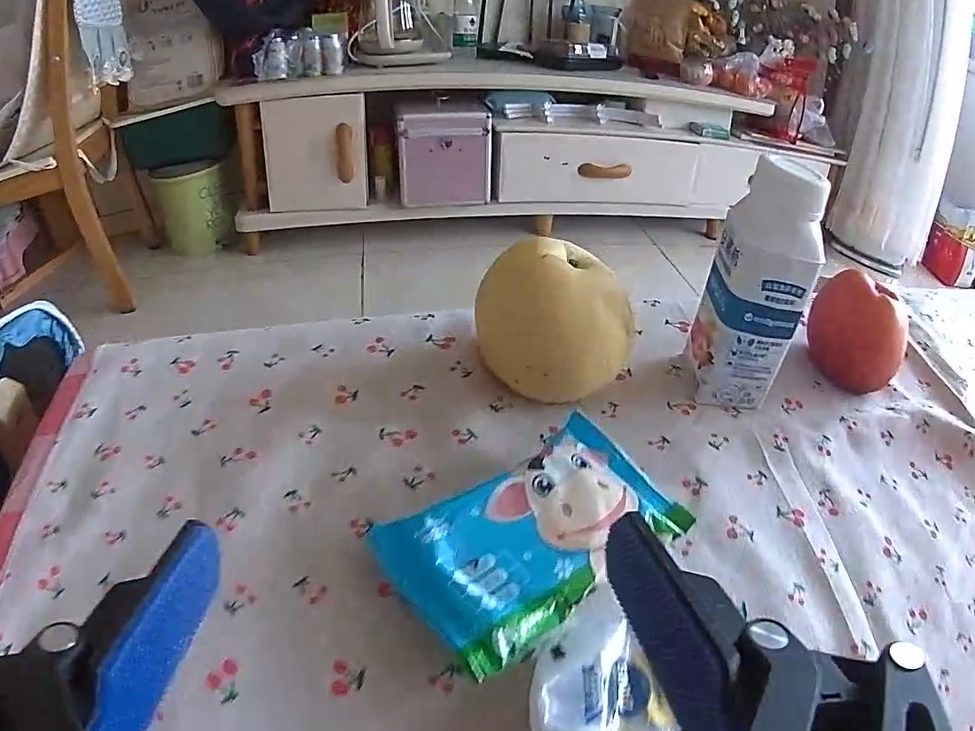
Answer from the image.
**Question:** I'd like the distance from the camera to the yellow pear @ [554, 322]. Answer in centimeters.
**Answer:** Depth: 23.9 centimeters.

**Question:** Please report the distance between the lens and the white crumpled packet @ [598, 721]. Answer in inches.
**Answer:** The camera is 5.5 inches from the white crumpled packet @ [598, 721].

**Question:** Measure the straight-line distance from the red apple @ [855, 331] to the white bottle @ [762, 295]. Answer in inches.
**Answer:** That's roughly 4.3 inches.

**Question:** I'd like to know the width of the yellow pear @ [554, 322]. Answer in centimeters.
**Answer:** I'd put it at 8.2 centimeters.

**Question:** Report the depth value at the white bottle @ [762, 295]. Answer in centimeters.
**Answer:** Looks like 22.2 centimeters.

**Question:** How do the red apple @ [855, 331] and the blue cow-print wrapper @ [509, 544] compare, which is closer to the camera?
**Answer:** The blue cow-print wrapper.

